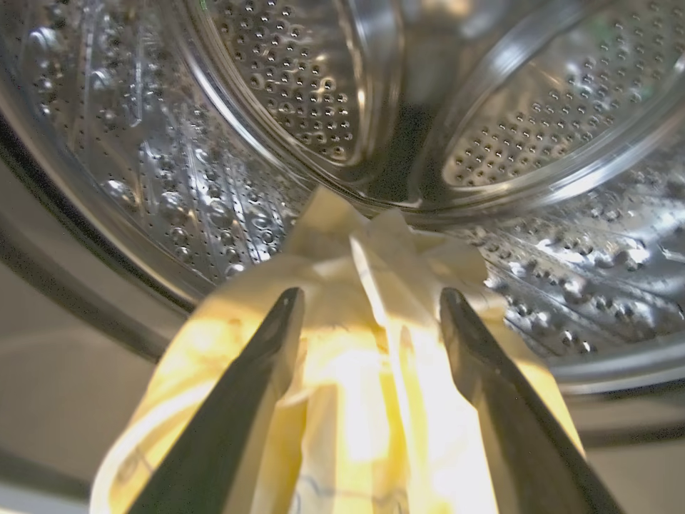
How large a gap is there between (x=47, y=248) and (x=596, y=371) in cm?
24.5

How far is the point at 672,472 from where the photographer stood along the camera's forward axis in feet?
0.384

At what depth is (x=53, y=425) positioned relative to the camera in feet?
0.397

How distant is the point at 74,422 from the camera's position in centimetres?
12.6

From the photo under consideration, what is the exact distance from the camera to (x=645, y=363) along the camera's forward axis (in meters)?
0.144

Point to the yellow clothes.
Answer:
(362, 385)

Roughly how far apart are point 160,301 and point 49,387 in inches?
2.30

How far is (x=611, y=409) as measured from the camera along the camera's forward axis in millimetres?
144

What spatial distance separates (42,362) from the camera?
0.125m

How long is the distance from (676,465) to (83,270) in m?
0.248

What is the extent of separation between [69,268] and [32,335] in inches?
1.22

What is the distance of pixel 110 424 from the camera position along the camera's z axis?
0.438 feet

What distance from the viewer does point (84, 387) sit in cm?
13.3

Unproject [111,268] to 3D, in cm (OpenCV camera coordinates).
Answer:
(-10.3, 0.5, 16.4)

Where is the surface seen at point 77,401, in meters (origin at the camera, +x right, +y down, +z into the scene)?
(-0.093, 0.051, 0.129)

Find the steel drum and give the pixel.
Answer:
[598, 235]
